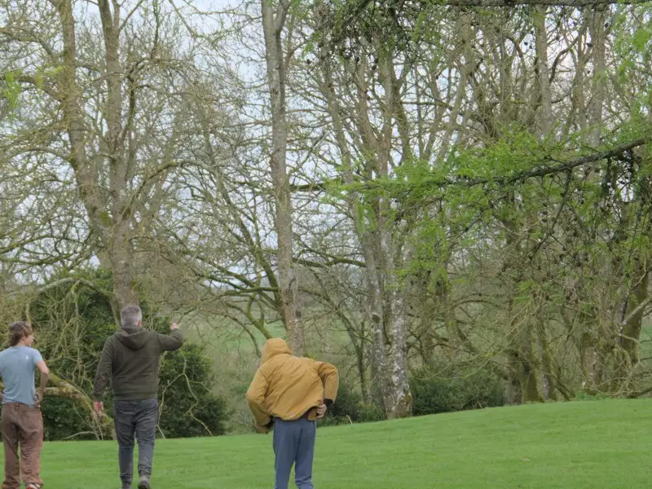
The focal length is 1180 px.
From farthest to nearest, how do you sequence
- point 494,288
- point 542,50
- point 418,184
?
point 494,288 → point 542,50 → point 418,184

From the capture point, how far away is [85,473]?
53.4ft

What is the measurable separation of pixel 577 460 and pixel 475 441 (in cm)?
362

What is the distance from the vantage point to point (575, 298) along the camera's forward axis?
12.1 metres

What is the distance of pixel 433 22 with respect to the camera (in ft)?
35.7

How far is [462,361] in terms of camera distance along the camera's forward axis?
33021mm

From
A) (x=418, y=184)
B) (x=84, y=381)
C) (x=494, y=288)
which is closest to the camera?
(x=418, y=184)

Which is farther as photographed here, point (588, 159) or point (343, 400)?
point (343, 400)

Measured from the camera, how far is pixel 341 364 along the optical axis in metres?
38.1

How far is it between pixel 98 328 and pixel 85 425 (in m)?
2.56

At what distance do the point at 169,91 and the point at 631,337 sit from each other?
1321 centimetres

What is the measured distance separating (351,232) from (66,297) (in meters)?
10.3

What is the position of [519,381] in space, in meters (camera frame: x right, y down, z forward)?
(5.62, 4.01, 34.74)

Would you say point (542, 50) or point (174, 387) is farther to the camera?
point (174, 387)

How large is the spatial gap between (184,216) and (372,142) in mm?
5232

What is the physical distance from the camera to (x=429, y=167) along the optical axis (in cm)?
982

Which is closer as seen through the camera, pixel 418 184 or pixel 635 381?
pixel 418 184

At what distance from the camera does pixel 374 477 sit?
15651mm

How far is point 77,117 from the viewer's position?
81.3 feet

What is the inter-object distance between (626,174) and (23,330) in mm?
7013

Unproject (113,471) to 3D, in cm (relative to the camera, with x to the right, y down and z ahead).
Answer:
(-304, 325, 1665)

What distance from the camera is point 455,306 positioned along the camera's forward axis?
3077 centimetres

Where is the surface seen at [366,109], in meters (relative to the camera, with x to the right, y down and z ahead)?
(1.03, -3.48, 30.90)
